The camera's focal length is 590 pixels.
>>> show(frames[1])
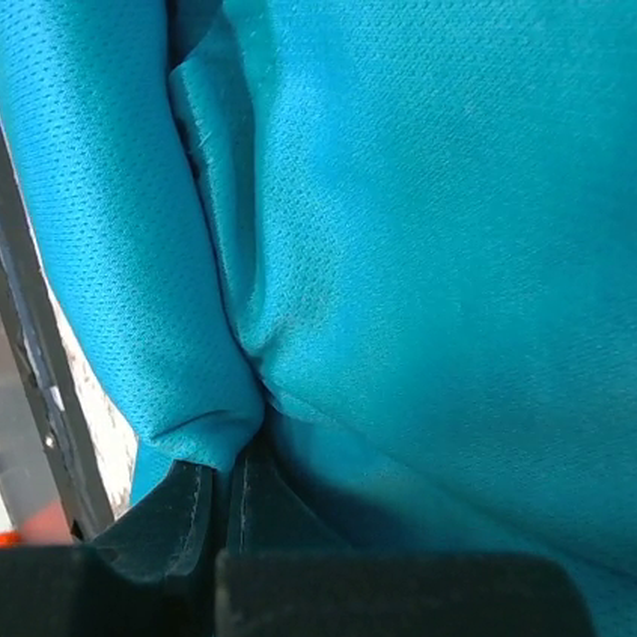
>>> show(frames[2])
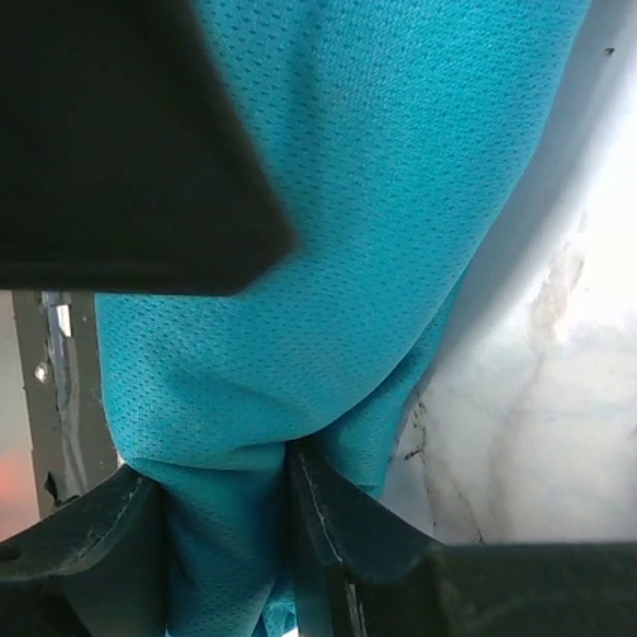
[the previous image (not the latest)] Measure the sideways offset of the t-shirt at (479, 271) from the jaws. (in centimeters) 3.6 centimeters to the right
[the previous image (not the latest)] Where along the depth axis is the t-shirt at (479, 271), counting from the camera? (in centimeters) About 7.9 centimeters
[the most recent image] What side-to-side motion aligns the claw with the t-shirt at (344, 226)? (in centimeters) 1.9 centimeters to the right
